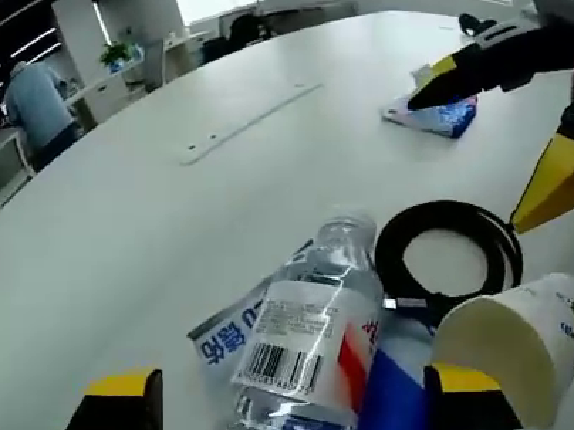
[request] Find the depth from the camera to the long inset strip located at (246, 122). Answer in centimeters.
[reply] 43.0 centimeters.
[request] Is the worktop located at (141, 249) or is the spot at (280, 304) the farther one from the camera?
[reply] The worktop located at (141, 249).
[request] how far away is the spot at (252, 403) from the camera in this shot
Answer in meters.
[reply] 0.092 meters.
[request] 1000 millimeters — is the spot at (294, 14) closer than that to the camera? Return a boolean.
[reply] False
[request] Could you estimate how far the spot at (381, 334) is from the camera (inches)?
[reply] 6.2 inches.
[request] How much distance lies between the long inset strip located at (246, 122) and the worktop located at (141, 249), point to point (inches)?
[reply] 9.7 inches.
